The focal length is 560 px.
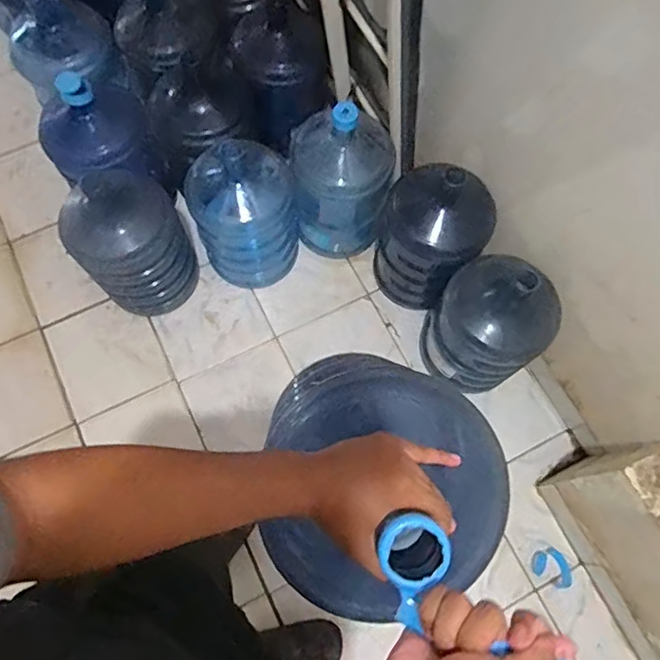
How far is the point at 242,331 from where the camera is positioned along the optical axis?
1.552 m

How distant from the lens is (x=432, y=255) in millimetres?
1362

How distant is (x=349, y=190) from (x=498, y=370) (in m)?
0.576

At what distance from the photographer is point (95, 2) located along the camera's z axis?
1680mm

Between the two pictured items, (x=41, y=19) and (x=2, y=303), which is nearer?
(x=41, y=19)

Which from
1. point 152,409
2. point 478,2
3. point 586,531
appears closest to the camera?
point 478,2

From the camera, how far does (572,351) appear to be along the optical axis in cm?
132.2

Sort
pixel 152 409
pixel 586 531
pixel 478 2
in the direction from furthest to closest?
1. pixel 152 409
2. pixel 586 531
3. pixel 478 2

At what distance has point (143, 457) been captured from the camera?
0.419 m

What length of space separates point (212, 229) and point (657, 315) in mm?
1032

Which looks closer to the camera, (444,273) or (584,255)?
(584,255)

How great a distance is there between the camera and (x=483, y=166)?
1.282 meters

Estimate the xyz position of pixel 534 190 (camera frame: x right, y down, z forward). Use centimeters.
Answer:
(44.1, -29.9, 120.1)

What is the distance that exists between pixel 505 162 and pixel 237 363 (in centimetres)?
84.6

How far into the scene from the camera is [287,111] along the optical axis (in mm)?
1638

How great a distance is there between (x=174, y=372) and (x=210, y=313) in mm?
188

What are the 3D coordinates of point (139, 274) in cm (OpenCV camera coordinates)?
(-45.7, -13.4, 134.0)

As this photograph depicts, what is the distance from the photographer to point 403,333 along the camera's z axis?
1553 millimetres

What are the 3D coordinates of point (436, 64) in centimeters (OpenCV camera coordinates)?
(24.8, -61.6, 129.4)

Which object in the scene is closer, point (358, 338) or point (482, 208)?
point (482, 208)

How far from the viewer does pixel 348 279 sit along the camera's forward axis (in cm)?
161.1

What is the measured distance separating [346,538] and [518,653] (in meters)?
0.149

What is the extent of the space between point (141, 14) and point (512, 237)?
1.106m
